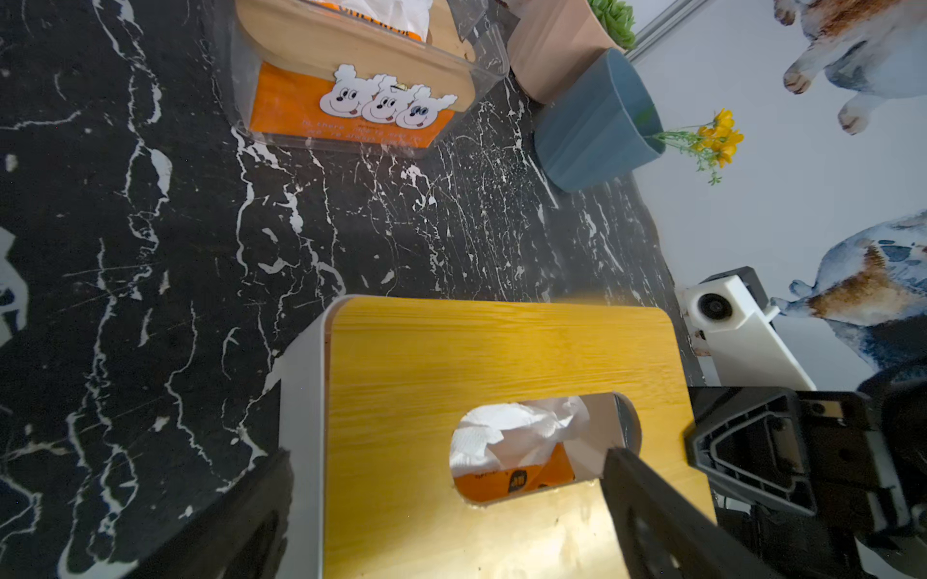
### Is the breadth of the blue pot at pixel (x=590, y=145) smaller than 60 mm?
nope

